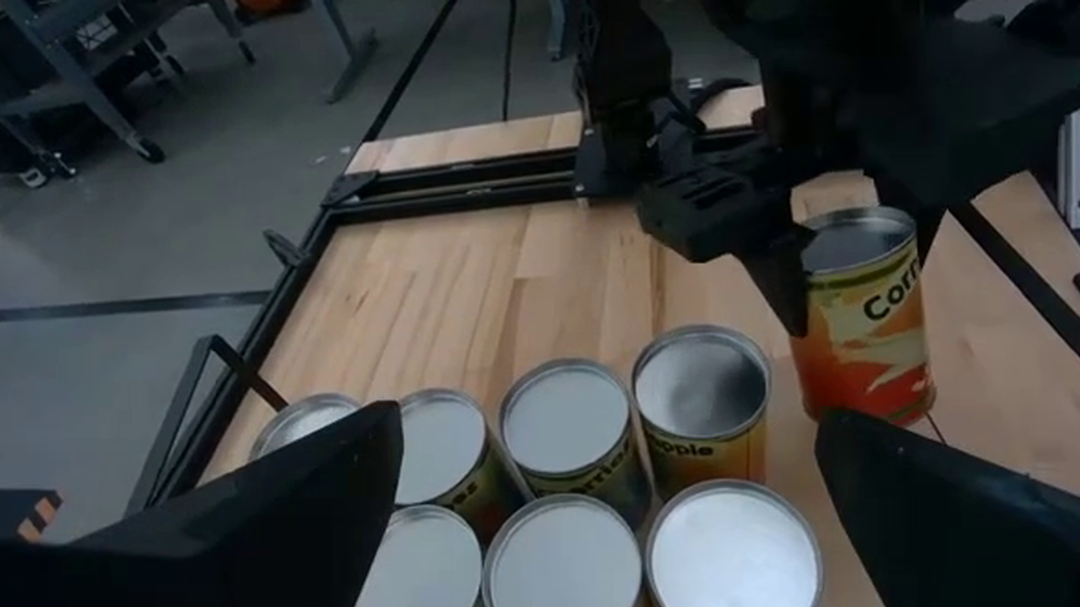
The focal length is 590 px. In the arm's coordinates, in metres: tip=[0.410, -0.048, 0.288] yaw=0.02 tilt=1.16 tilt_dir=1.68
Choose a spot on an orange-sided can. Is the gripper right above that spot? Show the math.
Orange-sided can: at (861, 350)
Going straight down, the gripper lands: below the picture
Gap right in the picture ≈ 0.107 m
Gap up in the picture ≈ 0.139 m
Picture right, in the arm's axes = (cos(yaw), sin(yaw)) = (cos(0.02), sin(0.02)) = (1.000, 0.020)
Picture up, in the arm's axes = (-sin(yaw), cos(yaw)) = (-0.020, 1.000)
Move = gap right · picture right + gap up · picture up = 0.107 · (1.000, 0.020) + 0.139 · (-0.020, 1.000) = (0.104, 0.141) m
New position = tip + move = (0.410, -0.048) + (0.104, 0.141) = (0.514, 0.093) m
Distance to move = √(0.104² + 0.141²) = 0.175 m
Lined up (within 0.02 m)? 0.175 ≥ 0.02, so no
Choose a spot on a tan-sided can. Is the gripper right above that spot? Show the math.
Tan-sided can: at (702, 366)
Going straight down, the gripper lands: below the picture
Gap right in the picture ≈ 0.029 m
Gap up in the picture ≈ 0.140 m
Picture right, in the arm's axes = (cos(yaw), sin(yaw)) = (cos(0.02), sin(0.02)) = (1.000, 0.020)
Picture up, in the arm's axes = (-sin(yaw), cos(yaw)) = (-0.020, 1.000)
Move = gap right · picture right + gap up · picture up = 0.029 · (1.000, 0.020) + 0.140 · (-0.020, 1.000) = (0.026, 0.141) m
New position = tip + move = (0.410, -0.048) + (0.026, 0.141) = (0.436, 0.093) m
Distance to move = √(0.026² + 0.141²) = 0.143 m
Lined up (within 0.02 m)? 0.143 ≥ 0.02, so no
